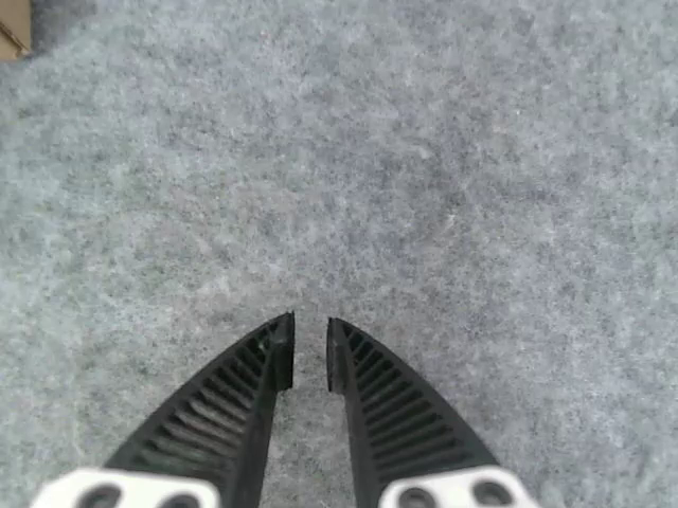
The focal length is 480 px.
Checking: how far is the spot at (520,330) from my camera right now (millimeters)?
148 mm
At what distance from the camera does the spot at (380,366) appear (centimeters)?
10.8 cm
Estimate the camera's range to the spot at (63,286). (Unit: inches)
5.2 in
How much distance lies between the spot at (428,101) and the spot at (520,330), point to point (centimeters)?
7.7 cm
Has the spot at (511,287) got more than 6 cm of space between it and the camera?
yes
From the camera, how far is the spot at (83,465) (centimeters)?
13.0 cm
